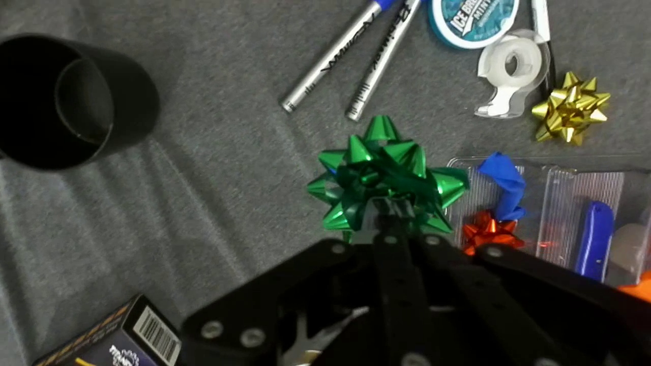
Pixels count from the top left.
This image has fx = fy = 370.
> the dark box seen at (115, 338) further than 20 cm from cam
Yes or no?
Yes
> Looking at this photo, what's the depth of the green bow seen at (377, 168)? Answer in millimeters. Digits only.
170
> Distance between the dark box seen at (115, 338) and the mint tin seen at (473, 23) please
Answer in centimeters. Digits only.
42.1
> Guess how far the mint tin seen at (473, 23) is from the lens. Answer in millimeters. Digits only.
343
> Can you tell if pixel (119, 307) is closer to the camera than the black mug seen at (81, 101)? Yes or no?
No
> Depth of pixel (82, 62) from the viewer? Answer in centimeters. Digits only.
29.8
